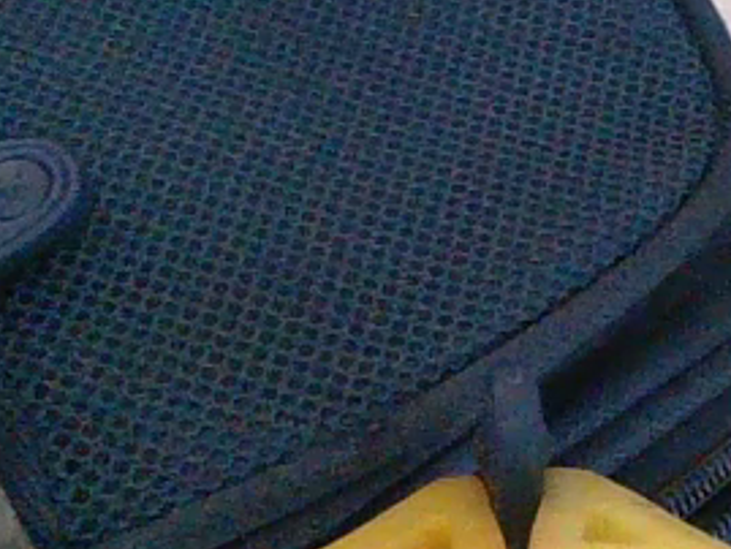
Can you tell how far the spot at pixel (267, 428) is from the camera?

115 mm

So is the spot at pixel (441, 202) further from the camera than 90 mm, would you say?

yes

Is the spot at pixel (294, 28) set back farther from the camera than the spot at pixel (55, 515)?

yes

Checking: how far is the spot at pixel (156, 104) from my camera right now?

129 mm

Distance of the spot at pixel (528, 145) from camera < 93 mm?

no

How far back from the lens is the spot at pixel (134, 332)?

117 mm

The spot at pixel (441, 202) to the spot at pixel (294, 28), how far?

30 mm

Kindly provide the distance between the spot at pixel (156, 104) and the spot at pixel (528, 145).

46 mm

